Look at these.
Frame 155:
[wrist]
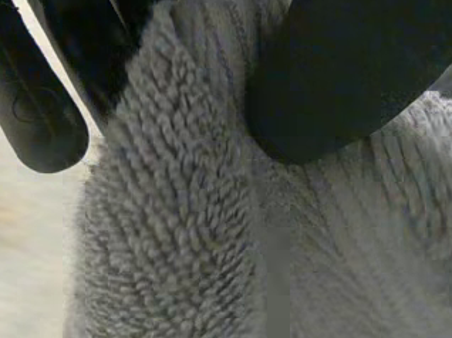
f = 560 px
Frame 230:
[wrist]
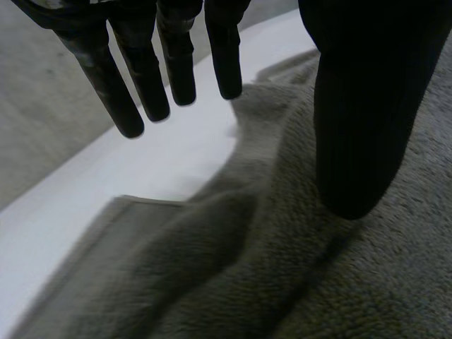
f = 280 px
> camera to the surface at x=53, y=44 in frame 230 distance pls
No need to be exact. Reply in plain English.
From the lens, the surface at x=53, y=44 in frame 230 is about 53 centimeters away.
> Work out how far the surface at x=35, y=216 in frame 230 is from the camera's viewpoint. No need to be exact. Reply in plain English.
The distance from the camera to the surface at x=35, y=216 in frame 230 is 42 centimeters.
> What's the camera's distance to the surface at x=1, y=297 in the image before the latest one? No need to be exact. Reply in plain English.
The camera sees the surface at x=1, y=297 in the image before the latest one at a depth of 52 centimeters.
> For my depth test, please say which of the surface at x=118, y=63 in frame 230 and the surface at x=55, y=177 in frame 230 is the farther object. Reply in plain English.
Comparing the surface at x=55, y=177 in frame 230 and the surface at x=118, y=63 in frame 230, the more distant object is the surface at x=118, y=63 in frame 230.
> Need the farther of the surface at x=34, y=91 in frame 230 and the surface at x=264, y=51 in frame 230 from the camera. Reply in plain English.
Of the surface at x=34, y=91 in frame 230 and the surface at x=264, y=51 in frame 230, the more remote from the camera is the surface at x=264, y=51 in frame 230.
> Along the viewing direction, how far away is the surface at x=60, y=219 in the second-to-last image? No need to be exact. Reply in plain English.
From where the picture was taken, the surface at x=60, y=219 in the second-to-last image is about 55 centimeters away.
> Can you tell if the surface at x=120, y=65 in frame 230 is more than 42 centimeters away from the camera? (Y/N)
Y
